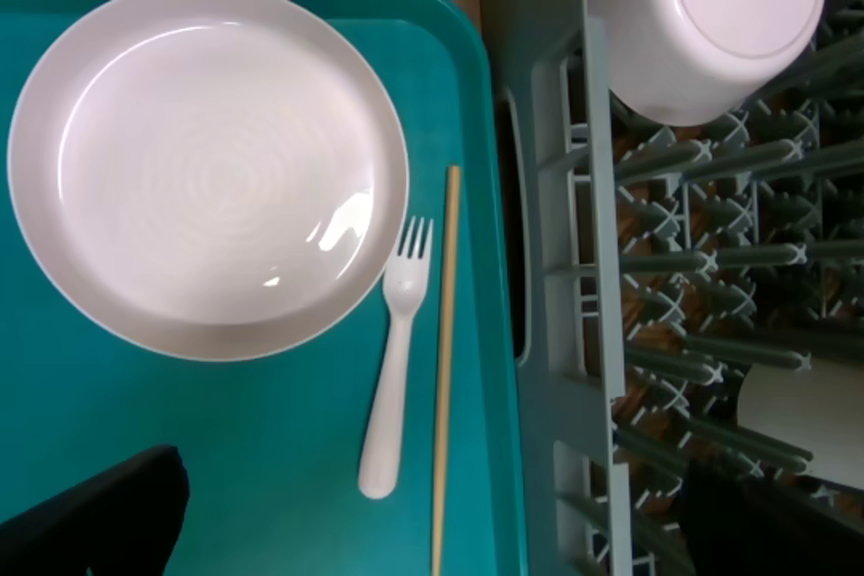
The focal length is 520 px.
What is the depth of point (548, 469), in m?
0.276
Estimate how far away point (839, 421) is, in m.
0.260
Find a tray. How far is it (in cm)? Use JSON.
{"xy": [20, 434], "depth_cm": 25.7}
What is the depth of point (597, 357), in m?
0.244
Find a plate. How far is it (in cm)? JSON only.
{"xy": [210, 168], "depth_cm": 27.0}
